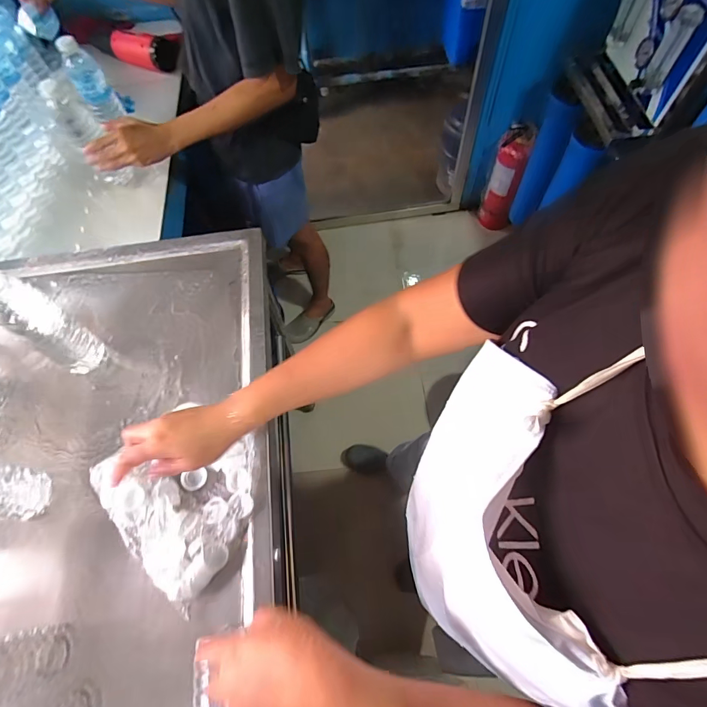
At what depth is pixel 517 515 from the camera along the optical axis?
256 mm

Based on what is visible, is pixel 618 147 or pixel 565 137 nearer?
pixel 618 147

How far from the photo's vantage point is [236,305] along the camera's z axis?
66.5 cm

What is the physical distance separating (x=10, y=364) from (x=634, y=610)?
3.299 feet

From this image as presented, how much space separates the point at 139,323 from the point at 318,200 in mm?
1533

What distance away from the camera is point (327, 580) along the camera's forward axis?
1412mm

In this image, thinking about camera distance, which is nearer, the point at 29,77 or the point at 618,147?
the point at 29,77

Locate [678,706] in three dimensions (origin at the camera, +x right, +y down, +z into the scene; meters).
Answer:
(0.135, 0.146, 0.164)

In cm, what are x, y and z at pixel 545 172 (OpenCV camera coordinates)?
(69.5, -65.5, 143.5)

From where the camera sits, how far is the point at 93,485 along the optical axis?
1.746 ft

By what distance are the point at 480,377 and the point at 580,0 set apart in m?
1.45

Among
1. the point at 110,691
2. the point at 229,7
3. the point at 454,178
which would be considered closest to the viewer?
the point at 110,691

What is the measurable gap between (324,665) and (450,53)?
2.56m

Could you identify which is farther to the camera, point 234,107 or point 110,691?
point 234,107

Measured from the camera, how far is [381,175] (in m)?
2.10

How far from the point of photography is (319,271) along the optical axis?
1.47m

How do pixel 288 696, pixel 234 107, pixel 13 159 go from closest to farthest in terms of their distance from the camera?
pixel 288 696 < pixel 234 107 < pixel 13 159

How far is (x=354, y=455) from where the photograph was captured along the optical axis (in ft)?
4.44

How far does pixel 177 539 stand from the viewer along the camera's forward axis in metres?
0.48

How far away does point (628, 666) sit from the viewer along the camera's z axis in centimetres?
18.4

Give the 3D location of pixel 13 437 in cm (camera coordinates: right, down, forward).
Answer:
(-49.6, 12.2, 57.7)

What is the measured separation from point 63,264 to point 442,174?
164.2cm

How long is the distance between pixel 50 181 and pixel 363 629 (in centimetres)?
144.8
